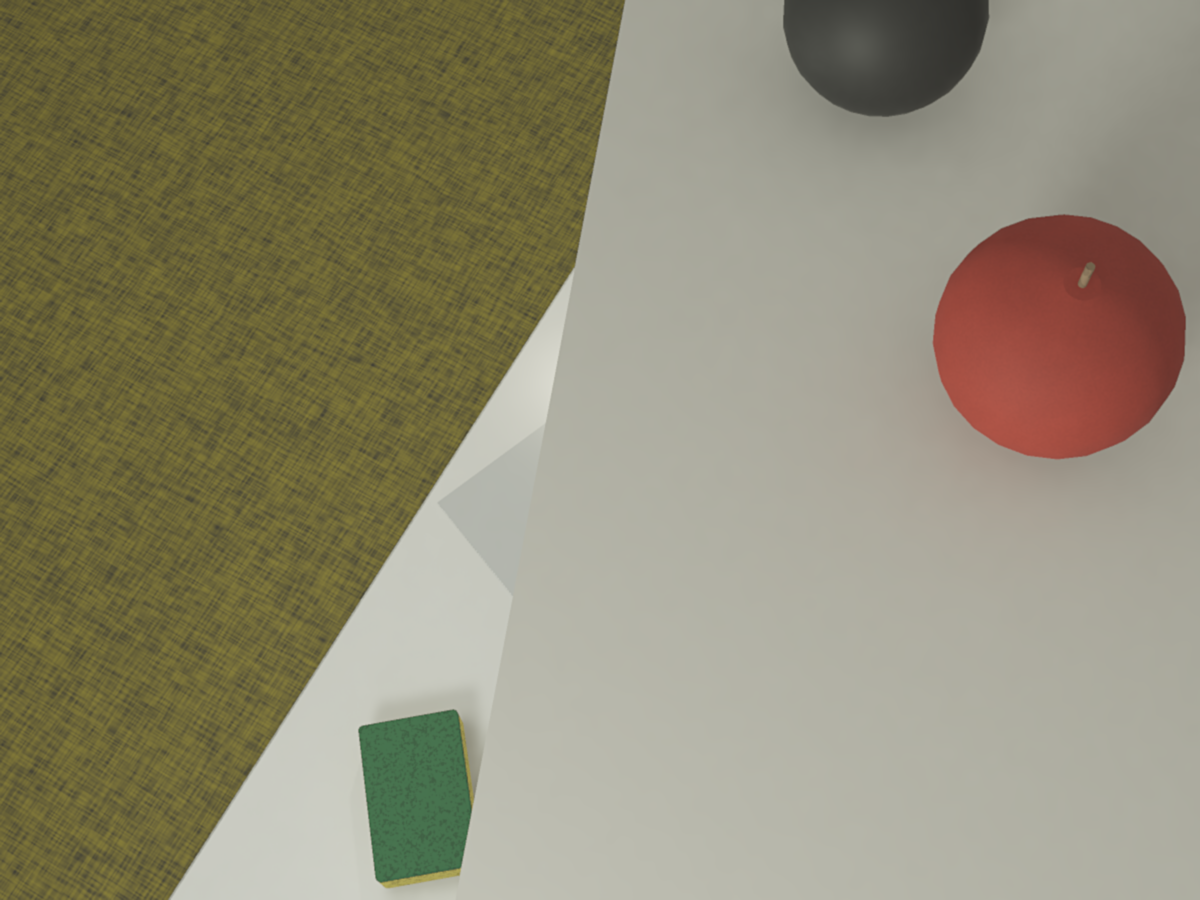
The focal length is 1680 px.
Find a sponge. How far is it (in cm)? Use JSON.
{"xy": [417, 796], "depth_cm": 115.4}
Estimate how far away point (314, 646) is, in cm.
188.2
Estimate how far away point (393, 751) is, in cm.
116.7
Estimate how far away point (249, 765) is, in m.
1.833
